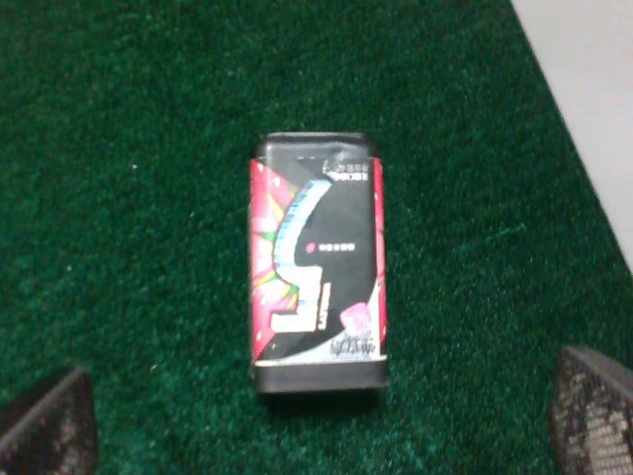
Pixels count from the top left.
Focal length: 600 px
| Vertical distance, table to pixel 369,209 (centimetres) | 4.2 |
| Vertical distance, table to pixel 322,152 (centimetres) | 4.1 |
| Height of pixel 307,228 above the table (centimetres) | 4.2 |
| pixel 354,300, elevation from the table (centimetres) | 4.3 |
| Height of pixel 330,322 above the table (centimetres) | 4.2 |
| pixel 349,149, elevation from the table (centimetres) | 4.1 |
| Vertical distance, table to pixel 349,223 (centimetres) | 4.2 |
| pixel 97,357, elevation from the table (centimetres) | 0.0 |
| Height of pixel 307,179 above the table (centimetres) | 4.2 |
